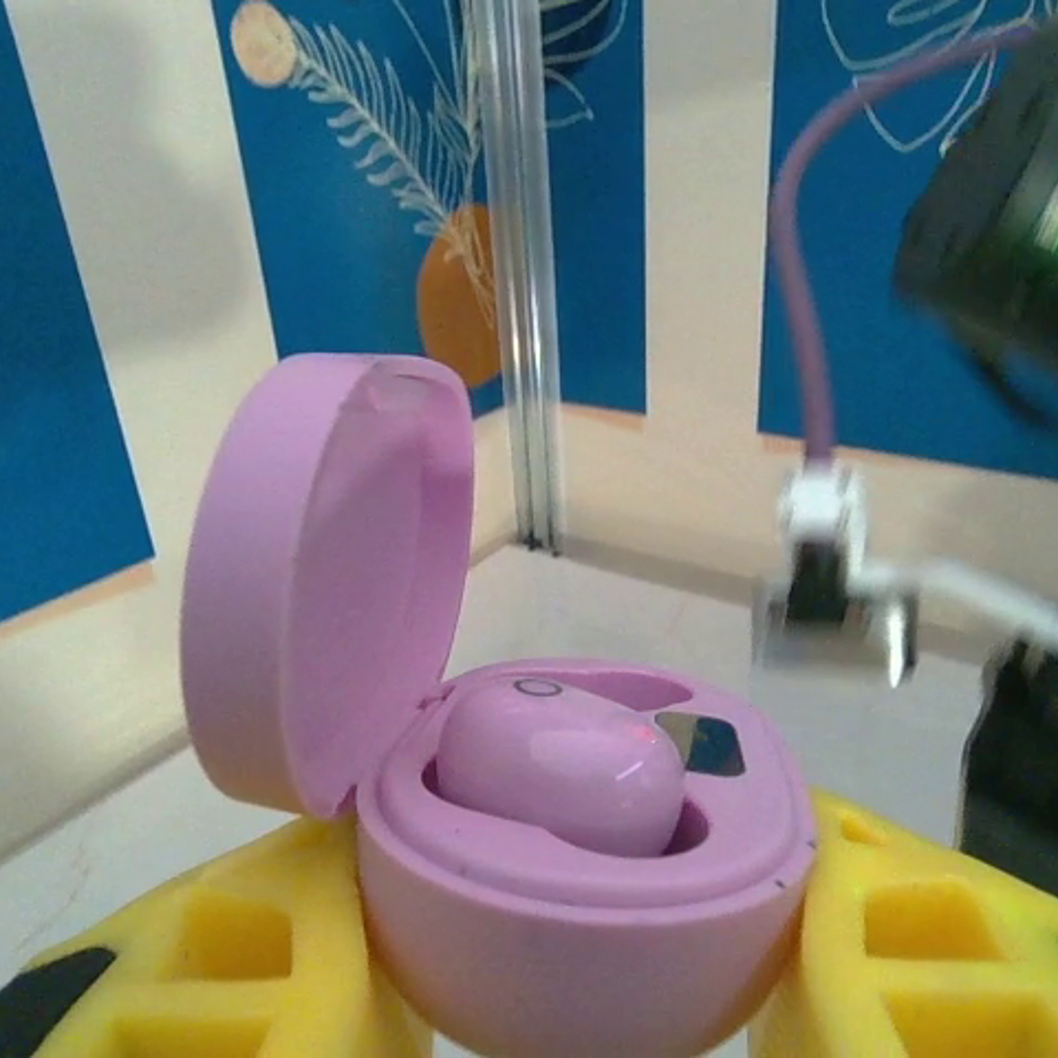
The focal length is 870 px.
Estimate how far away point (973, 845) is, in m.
0.185
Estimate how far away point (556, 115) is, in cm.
75.3
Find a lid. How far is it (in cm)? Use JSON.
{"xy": [333, 530], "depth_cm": 8.3}
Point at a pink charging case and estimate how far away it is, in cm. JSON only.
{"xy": [534, 946], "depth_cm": 5.8}
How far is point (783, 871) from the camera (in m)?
0.066
